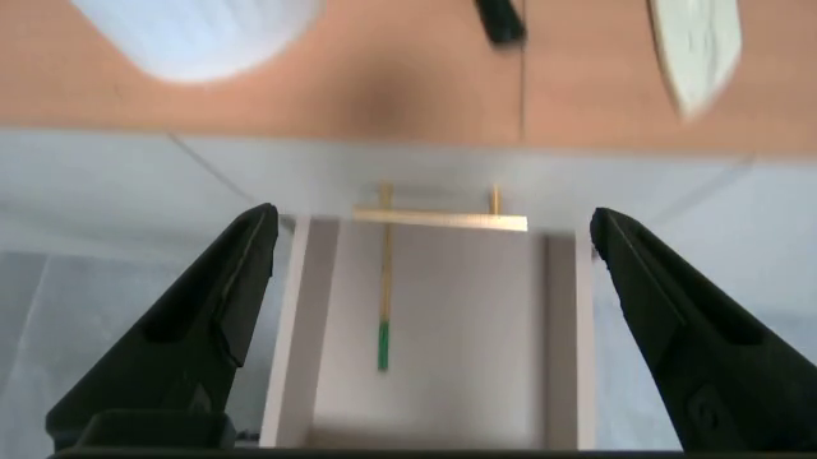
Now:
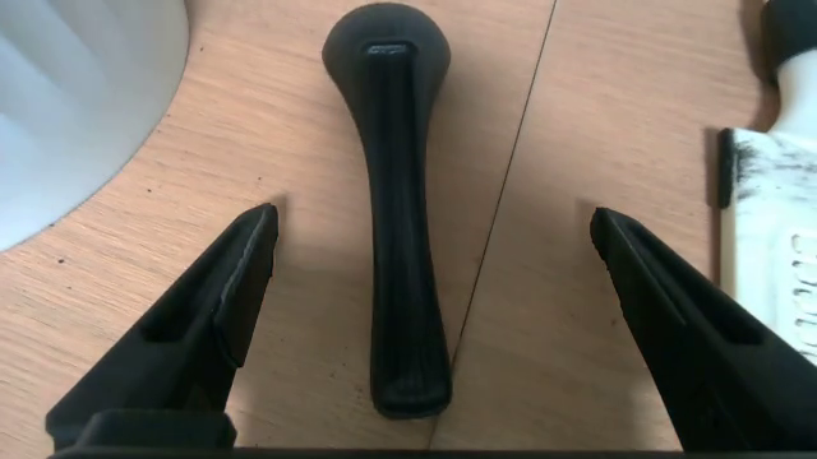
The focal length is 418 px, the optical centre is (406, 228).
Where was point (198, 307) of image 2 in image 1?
on the gripper
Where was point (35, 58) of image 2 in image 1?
out of view
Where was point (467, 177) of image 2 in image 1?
out of view
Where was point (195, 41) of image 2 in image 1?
out of view
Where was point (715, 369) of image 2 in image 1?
on the gripper
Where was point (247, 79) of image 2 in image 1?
out of view
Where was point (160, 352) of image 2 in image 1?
on the gripper
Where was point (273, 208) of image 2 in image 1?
on the gripper
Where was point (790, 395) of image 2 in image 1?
on the gripper
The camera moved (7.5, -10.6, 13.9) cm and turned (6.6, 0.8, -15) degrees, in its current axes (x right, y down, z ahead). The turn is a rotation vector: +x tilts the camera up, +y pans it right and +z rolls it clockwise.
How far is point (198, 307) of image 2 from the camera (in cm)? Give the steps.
In image 1: it moves with the camera, so can't triangulate
Depth by eye ≈ 8.3 cm
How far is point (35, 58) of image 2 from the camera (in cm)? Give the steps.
In image 1: out of view, so can't triangulate
Depth by eye ≈ 10.0 cm
